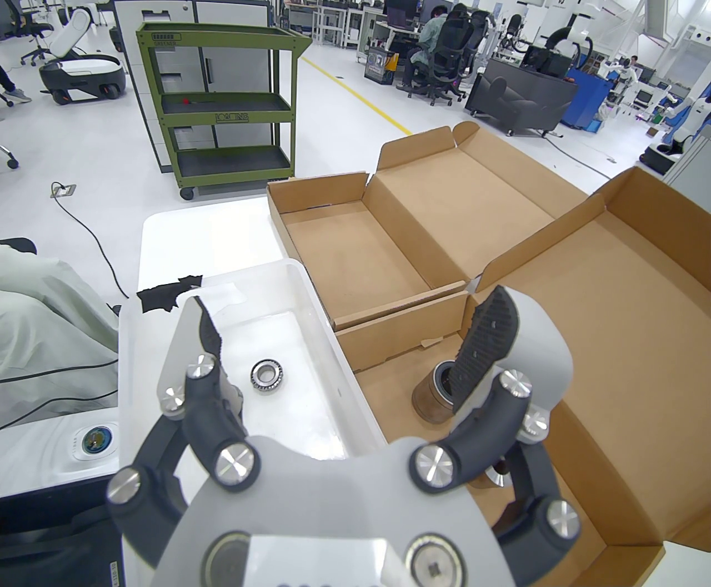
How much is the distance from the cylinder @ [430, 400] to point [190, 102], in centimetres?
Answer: 168.8 cm or so.
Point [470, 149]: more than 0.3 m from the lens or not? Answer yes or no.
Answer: Yes.
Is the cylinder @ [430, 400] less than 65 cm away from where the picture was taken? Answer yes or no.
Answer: Yes.
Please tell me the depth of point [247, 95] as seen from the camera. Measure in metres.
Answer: Looks like 1.408 m.
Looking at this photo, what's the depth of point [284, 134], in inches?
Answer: About 66.9 in from the camera.
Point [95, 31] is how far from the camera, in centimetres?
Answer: Around 288.7 cm.
